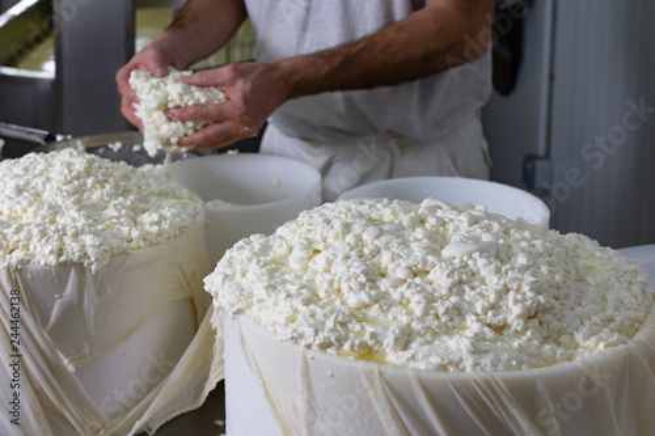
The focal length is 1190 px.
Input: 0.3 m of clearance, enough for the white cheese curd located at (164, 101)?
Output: yes
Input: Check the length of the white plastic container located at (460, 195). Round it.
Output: about 0.3 m
